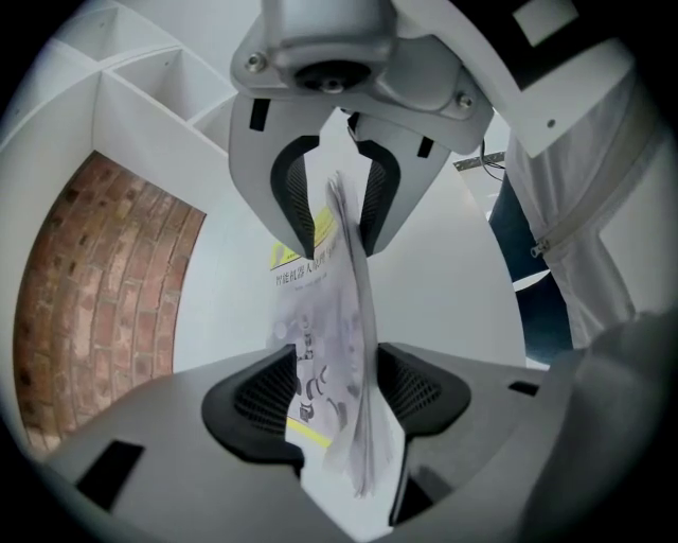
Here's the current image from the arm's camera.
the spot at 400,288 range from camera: 14.6 cm
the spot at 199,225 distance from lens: 44.7 cm
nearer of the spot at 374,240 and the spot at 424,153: the spot at 424,153
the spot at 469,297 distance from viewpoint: 11.3 cm
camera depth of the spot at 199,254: 37.0 cm
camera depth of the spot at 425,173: 7.8 cm
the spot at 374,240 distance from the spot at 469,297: 9.7 cm
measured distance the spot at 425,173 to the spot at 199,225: 65.6 cm
